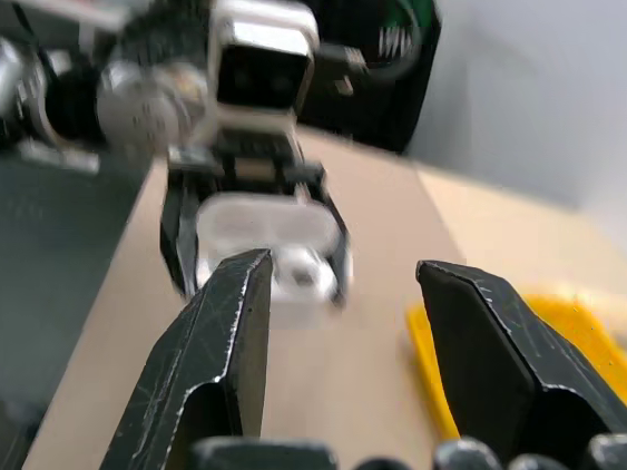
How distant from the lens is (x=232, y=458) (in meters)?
0.052

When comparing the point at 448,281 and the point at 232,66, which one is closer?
the point at 448,281

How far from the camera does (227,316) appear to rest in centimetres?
6.6

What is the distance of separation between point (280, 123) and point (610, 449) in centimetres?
19.1

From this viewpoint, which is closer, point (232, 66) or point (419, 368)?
point (232, 66)

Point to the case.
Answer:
[266, 244]

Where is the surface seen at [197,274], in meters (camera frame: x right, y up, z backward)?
(-0.043, -0.015, -0.166)

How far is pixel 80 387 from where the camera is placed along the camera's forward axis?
260 mm

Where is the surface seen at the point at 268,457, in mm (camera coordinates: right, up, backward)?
(-5, -27, -52)

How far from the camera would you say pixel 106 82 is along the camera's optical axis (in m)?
0.289

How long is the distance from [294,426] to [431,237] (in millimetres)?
325

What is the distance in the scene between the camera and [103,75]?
29.5 cm

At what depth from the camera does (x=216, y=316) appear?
0.219 ft

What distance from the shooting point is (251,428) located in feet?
0.215

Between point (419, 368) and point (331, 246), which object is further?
point (419, 368)

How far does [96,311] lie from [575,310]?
406mm

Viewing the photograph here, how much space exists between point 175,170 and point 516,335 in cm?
16.9

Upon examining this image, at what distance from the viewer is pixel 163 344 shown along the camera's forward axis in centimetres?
6.3
